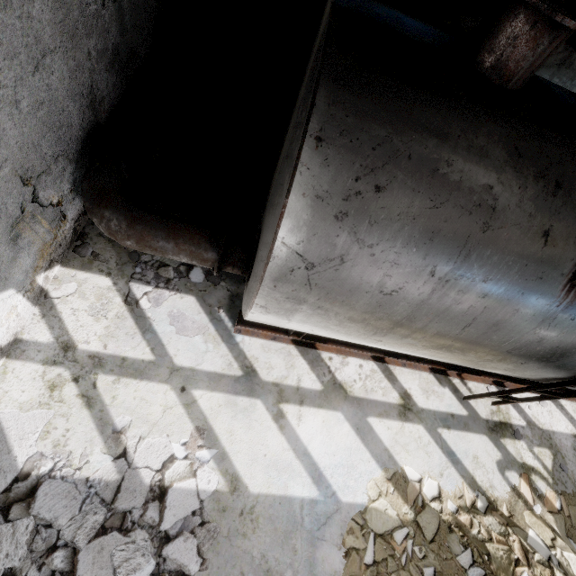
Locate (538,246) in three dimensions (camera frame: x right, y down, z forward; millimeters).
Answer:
(2079, -347, 2389)

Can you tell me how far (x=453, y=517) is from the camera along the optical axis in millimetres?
4203

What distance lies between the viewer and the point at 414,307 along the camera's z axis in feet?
8.71

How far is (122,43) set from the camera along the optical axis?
4.56 meters

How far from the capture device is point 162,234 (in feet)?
12.1

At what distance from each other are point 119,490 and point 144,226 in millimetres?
3184

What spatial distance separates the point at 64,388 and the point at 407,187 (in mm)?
4520

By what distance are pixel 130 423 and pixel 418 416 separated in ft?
14.5

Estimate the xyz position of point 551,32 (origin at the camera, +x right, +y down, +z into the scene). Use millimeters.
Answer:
(1830, -1774, 2002)

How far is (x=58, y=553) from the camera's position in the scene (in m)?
2.99

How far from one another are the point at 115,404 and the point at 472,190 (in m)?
4.57

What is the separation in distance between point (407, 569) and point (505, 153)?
4926 millimetres

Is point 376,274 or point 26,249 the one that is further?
point 26,249

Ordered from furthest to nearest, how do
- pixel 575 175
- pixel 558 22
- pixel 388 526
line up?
pixel 388 526, pixel 575 175, pixel 558 22

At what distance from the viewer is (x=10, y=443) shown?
3.30 metres

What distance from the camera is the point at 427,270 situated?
2.40m

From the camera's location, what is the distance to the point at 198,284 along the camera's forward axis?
4809 mm

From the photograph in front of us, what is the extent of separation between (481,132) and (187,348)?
13.8 feet

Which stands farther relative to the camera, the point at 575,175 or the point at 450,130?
the point at 575,175

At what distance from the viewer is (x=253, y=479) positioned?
3.81 meters

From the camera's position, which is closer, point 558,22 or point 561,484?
point 558,22

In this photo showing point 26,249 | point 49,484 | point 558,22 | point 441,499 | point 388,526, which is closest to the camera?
point 558,22

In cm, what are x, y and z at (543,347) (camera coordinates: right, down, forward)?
(270, 63, 305)
